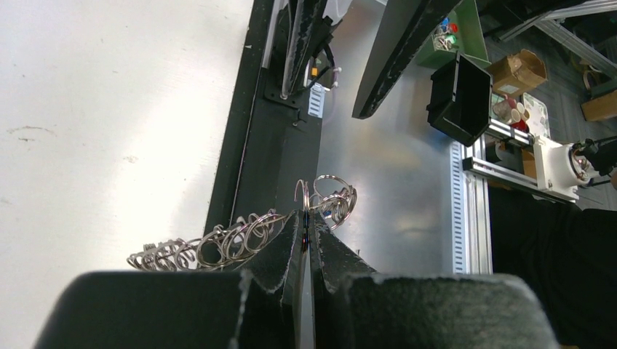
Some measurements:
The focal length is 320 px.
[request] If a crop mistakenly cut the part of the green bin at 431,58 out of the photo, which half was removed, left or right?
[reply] Right
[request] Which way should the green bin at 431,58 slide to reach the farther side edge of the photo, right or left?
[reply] Left
